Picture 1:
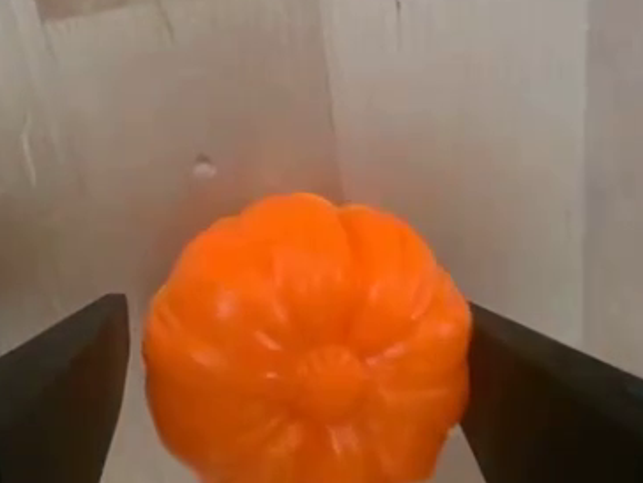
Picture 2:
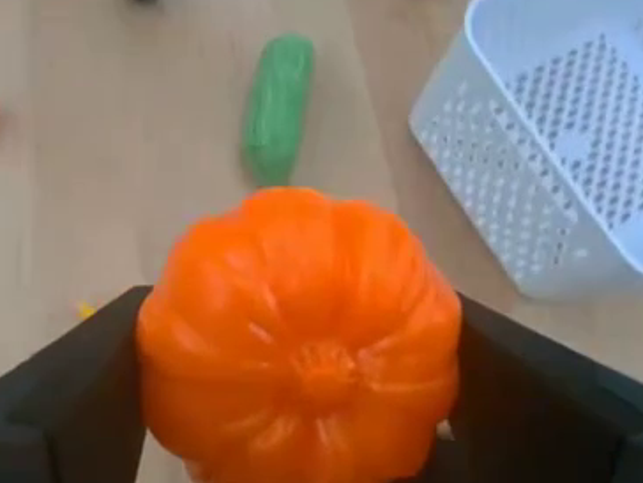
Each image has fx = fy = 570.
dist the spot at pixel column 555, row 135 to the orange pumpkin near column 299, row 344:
320 mm.
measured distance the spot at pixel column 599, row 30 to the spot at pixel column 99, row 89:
311 mm.
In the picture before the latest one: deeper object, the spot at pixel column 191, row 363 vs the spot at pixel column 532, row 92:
The spot at pixel column 532, row 92.
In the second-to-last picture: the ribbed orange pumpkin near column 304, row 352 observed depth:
86 mm.
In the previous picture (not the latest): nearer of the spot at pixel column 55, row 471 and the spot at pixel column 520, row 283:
The spot at pixel column 55, row 471.
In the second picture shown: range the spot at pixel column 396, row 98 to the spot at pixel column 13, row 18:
221 mm.
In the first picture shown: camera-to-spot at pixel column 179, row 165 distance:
105 mm.
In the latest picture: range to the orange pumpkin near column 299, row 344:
85 mm.
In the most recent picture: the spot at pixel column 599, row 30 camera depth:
387 mm.
